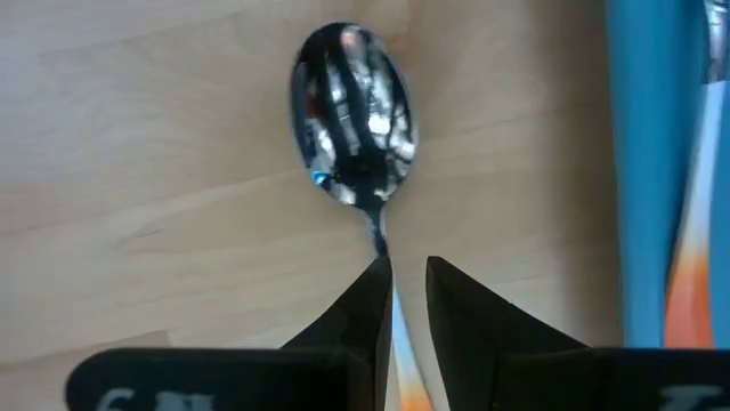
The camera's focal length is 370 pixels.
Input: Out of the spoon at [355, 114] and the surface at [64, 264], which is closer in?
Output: the spoon at [355, 114]
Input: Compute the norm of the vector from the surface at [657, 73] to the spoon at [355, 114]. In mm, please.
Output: around 83 mm
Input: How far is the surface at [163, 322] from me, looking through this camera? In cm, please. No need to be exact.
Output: around 16 cm
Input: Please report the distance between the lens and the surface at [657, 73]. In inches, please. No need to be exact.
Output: around 4 in
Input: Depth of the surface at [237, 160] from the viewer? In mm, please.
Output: around 138 mm
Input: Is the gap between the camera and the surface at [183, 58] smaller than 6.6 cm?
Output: no
